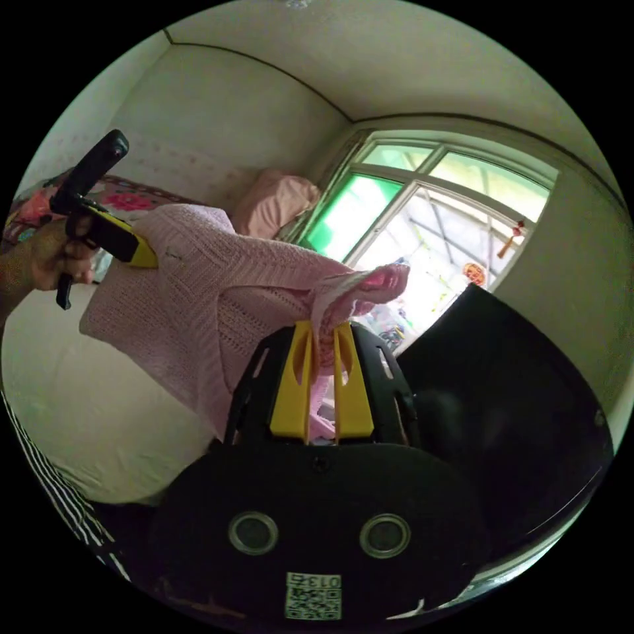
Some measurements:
Prompt: Quick one: depth of point [454, 251]? Roughly is fine. Don't use digits.
Response: Two hundred sixty-four centimetres.

Prompt: Can you tell how far point [269, 188] is from the camera? Roughly is fine. Don't use digits.
Response: One hundred thirty-five centimetres.

Prompt: Which has more distance from the camera: point [409, 189] or point [318, 198]?
Response: Point [318, 198].

Prompt: Which of point [296, 334] and point [212, 181] is the camera farther from?
Response: Point [212, 181].

